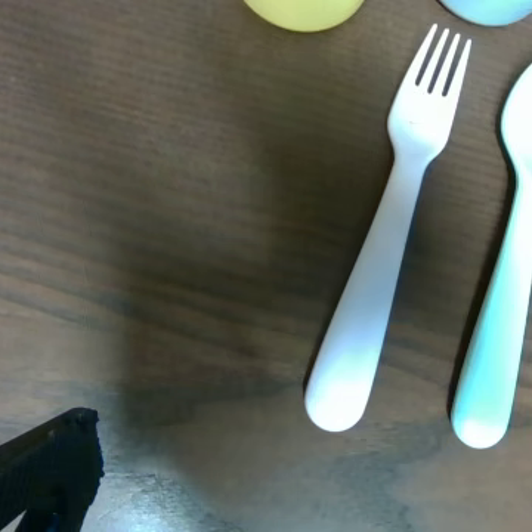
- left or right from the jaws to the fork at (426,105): right
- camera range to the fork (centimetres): 19.3
